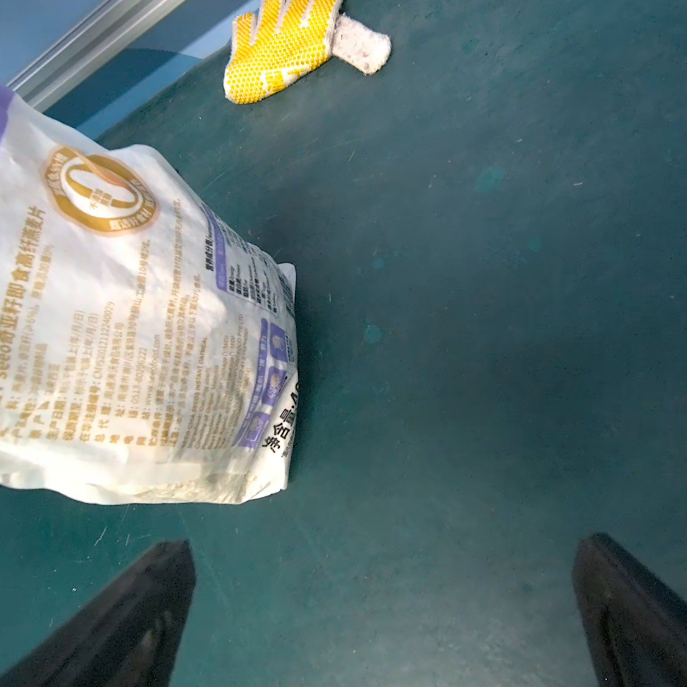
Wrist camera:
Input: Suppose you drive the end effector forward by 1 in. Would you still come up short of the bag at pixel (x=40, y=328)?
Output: Yes
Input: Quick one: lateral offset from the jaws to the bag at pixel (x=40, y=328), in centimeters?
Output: 11.8 cm left
